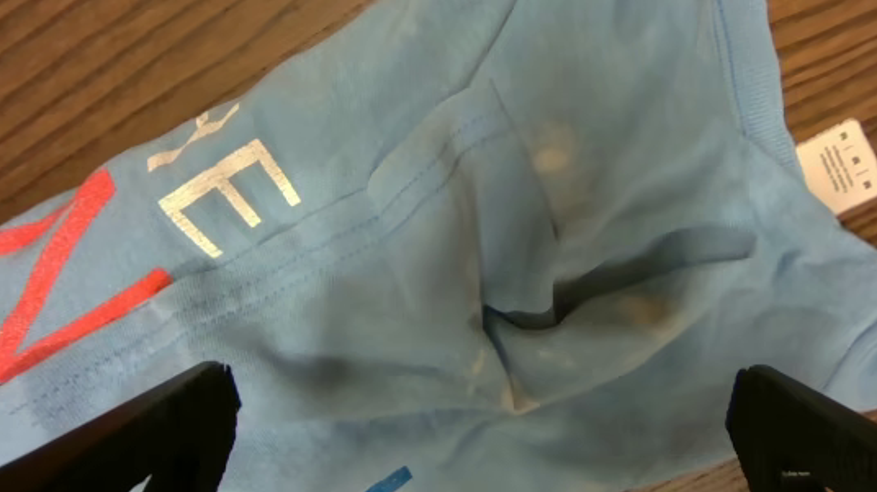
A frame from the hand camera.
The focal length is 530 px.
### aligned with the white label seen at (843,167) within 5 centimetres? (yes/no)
No

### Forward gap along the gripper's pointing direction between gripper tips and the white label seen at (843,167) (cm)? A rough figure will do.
9

